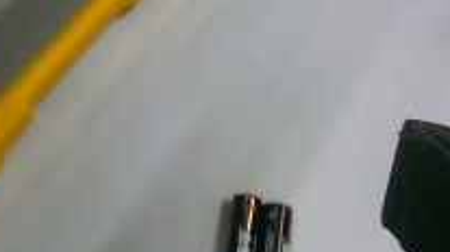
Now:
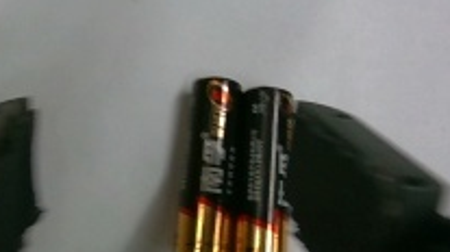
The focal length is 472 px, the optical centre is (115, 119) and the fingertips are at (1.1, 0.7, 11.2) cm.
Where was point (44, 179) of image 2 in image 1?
[137, 245]
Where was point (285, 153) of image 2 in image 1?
[286, 243]
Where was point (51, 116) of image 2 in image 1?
[143, 207]
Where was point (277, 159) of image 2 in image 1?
[281, 246]
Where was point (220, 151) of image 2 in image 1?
[248, 238]
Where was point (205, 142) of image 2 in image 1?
[239, 231]
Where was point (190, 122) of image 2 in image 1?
[230, 219]
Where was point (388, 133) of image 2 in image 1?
[350, 238]
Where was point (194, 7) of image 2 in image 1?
[235, 151]
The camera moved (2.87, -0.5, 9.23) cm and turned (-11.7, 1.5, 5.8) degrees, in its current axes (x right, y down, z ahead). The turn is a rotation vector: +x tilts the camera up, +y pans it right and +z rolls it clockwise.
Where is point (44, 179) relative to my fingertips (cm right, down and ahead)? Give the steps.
In image 1: (137, 245)
Lens distortion: small
With the camera's turn undone = (137, 245) rotated by (11.7, -1.5, -5.8) degrees = (132, 144)
Disparity in x = 132 − 44 = 88 px
Pixels from centre = 132 − 115 = 17 px
Depth = (focal length × move right − pixels from centre × move ahead) / disparity = (472 × 2.87 − 17 × 9.23) / 88 = (1354.64 − 156.91) / 88 = 1197.73 / 88 = 13.6 cm
Right of the camera = (x − centre x) × depth / focal length = (44 − 115) × 13.6 / 472 = -2.0 cm
Down from the camera = (y − centre y) × depth / focal length = (179 − 119) × 13.6 / 472 = 1.7 cm
Offset = (right, down, depth) − fingertips = (-2.0, 1.7, 13.6) − (1.1, 0.7, 11.2) = (-3.1, 1.0, 2.4) cm
Would the fingertips close on that exact spot? no
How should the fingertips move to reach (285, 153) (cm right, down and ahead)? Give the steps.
In image 1: (286, 243)
Lens distortion: small
With the camera's turn undone = (286, 243) rotated by (11.7, -1.5, -5.8) degrees = (274, 127)
Disparity in y = 127 − 153 = -26 px
Pixels from centre = 127 − 119 = 8 px
Depth = (focal length × move down − pixels from centre × move ahead) / disparity = (472 × (-0.5) − 8 × 9.23) / (-26) = (-236 − 73.84) / (-26) = -309.84 / (-26) = 11.9 cm
Right of the camera = (x − centre x) × depth / focal length = (285 − 115) × 11.9 / 472 = 4.3 cm
Down from the camera = (y − centre y) × depth / focal length = (153 − 119) × 11.9 / 472 = 0.9 cm
Offset = (right, down, depth) − fingertips = (4.3, 0.9, 11.9) − (1.1, 0.7, 11.2) = (3.2, 0.2, 0.7) cm
Would the fingertips close on that exact spot? maybe
